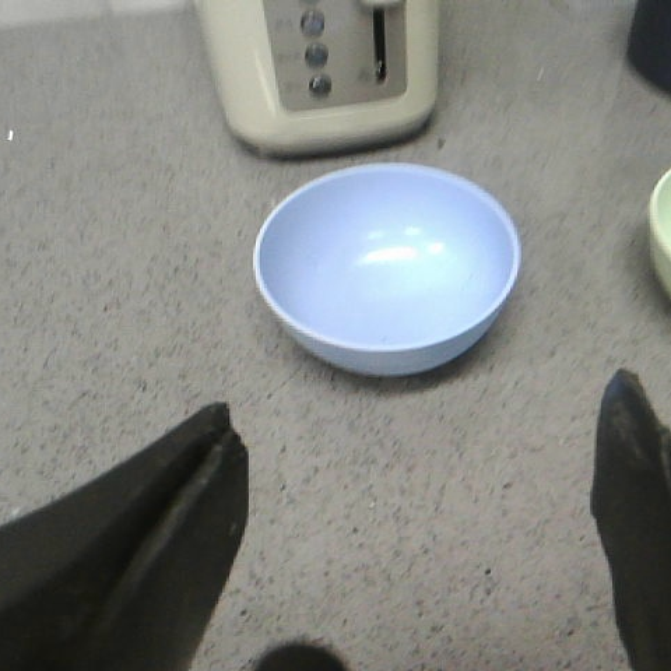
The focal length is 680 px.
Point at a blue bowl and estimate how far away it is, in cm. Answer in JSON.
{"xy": [387, 267], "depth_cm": 39.2}
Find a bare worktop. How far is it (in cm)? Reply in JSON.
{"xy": [407, 530], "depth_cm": 30.3}
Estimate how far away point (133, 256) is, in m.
0.408
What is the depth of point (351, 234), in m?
0.389
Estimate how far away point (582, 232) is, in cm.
42.7
